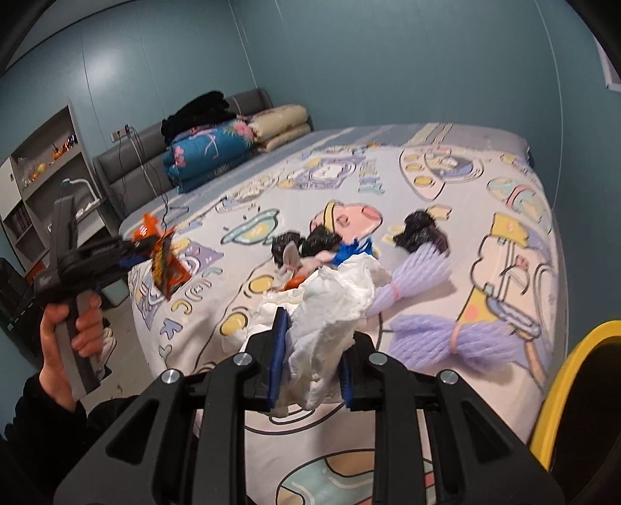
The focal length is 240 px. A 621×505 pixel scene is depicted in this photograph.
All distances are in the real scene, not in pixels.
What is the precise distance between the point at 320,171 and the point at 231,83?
205.0 cm

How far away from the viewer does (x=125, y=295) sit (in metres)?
1.484

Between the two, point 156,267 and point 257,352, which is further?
point 156,267

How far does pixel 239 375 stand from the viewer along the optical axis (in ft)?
0.227

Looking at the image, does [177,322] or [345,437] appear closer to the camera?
[345,437]

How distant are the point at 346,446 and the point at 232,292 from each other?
0.301m

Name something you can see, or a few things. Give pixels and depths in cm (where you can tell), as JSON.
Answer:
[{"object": "yellow-rimmed bin", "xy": [562, 377]}, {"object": "bed", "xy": [482, 398]}, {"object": "wrapper", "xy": [165, 264], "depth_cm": 25.2}, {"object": "black bag", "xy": [306, 241], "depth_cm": 40.7}, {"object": "blue scrap", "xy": [355, 248]}]

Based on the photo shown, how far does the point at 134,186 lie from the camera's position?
146.0 cm

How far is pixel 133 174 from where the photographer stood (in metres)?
1.443

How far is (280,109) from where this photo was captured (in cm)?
177.6

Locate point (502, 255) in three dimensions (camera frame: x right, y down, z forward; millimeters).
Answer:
(264, 3, 250)

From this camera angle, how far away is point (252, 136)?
1.559 meters

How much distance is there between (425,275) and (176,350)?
366 mm

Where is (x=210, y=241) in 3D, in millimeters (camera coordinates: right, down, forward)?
(-265, -29, 591)

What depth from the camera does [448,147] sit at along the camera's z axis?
2.452 feet

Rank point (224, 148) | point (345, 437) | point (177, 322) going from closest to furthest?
point (345, 437) → point (177, 322) → point (224, 148)

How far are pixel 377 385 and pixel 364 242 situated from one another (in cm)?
34.1

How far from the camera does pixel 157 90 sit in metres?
1.408
